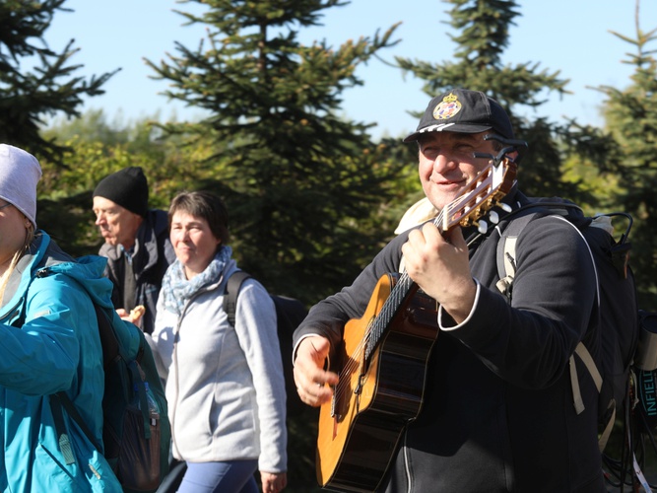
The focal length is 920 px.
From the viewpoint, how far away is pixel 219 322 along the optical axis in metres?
4.93

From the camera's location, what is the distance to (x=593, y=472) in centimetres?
278

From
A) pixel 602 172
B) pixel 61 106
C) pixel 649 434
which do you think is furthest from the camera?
pixel 602 172

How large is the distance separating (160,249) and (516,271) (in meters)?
3.56

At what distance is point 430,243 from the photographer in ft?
7.66

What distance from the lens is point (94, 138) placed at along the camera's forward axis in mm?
22869

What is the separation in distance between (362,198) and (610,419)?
7644 mm

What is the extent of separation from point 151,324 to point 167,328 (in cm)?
57

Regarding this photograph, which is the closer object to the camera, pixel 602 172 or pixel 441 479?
pixel 441 479

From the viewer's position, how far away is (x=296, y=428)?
381 inches

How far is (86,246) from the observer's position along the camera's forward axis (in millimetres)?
9066

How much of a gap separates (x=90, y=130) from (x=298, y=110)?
47.5 ft

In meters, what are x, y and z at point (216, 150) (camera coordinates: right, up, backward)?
(-1.40, 1.20, -11.53)

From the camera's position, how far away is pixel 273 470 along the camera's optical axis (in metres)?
4.80

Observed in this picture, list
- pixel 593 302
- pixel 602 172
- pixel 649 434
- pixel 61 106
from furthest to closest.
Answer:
pixel 602 172 → pixel 61 106 → pixel 649 434 → pixel 593 302

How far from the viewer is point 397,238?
3.42m

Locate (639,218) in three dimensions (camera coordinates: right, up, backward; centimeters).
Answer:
(433, 39, -1286)

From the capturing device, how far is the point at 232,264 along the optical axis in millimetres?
5247

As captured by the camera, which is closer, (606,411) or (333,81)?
(606,411)

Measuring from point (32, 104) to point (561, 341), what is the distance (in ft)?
24.9

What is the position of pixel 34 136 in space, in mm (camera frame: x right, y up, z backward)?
(-2981, 1115, -9395)

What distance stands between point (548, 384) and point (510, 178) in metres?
0.62
